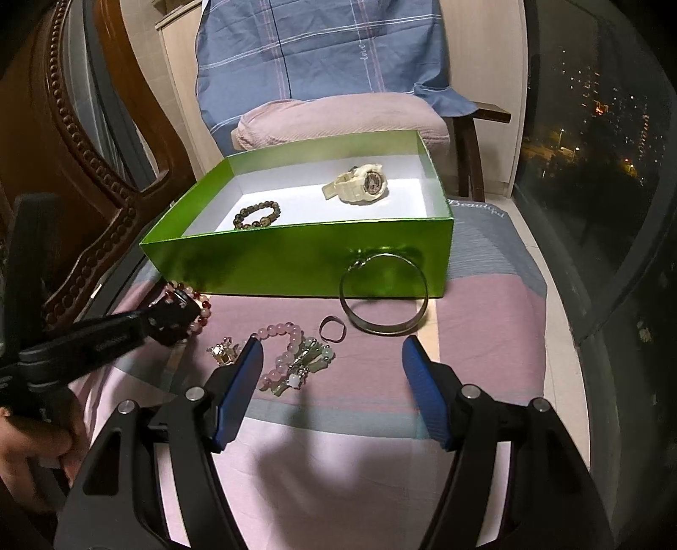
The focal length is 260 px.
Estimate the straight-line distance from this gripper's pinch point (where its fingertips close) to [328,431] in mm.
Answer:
60

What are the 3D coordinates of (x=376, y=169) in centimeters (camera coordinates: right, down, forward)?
(4.8, -12.0, 27.8)

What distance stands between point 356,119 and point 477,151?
0.58 metres

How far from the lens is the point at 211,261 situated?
0.659 ft

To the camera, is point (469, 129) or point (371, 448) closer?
point (371, 448)

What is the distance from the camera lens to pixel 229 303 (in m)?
0.23

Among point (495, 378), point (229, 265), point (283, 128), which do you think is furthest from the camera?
point (283, 128)

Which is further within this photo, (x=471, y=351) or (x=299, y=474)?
(x=471, y=351)

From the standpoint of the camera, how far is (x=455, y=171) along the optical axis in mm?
980

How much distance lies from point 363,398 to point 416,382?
6.5 cm

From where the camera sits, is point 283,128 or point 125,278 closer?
point 125,278

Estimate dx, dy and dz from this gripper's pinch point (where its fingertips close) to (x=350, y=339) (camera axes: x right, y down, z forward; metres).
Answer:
(0.010, 0.010, 0.053)

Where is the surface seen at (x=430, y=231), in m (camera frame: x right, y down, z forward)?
(0.057, -0.026, 0.147)

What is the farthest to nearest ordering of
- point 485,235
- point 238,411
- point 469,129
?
1. point 469,129
2. point 485,235
3. point 238,411

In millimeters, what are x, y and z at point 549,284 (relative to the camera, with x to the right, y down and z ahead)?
(719, 35, 654)

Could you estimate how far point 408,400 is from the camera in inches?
5.67

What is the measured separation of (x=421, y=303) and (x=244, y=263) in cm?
14.1

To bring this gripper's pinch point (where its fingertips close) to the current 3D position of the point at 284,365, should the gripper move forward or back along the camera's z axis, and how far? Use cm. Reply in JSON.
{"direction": "forward", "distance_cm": 4.5}

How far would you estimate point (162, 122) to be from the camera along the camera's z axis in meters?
0.25

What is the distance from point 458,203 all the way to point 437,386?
24.8cm

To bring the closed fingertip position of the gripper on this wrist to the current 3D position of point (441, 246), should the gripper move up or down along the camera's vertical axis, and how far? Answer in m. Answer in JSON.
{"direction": "up", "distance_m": 0.054}

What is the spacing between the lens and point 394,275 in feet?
0.59

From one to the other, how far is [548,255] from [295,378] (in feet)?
3.22

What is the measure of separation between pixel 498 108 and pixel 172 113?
1.40 meters

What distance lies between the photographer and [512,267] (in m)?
0.19

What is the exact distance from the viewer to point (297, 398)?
0.16m

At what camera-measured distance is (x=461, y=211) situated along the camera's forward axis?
0.26 m
